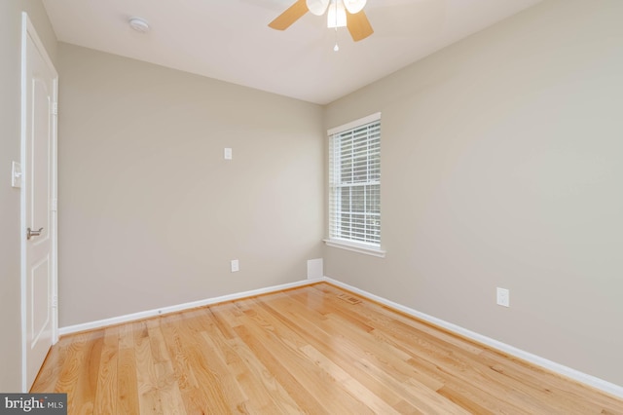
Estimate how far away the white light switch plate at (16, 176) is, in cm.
143.7
